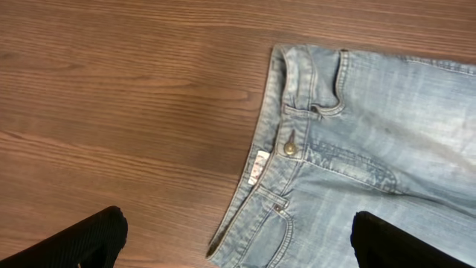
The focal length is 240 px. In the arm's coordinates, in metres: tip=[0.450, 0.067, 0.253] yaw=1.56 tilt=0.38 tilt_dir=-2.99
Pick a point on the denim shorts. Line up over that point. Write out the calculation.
Denim shorts: at (366, 131)
Spot straight below the gripper: (249, 143)
Gap right in the picture ≈ 0.163 m
Gap up in the picture ≈ 0.019 m
Picture right, in the arm's axes = (cos(yaw), sin(yaw)) = (cos(1.56), sin(1.56)) = (0.011, 1.000)
Picture up, in the arm's axes = (-sin(yaw), cos(yaw)) = (-1.000, 0.011)
Move = gap right * picture right + gap up * picture up = 0.163 * (0.011, 1.000) + 0.019 * (-1.000, 0.011) = (-0.017, 0.163) m
Goal = tip + move = (0.450, 0.067) + (-0.017, 0.163) = (0.433, 0.230) m
Length of the move = sqrt((-0.017)^2 + 0.163^2) = 0.164 m
Lined up before moving (within 0.02 m)? 0.164 >= 0.02, so no
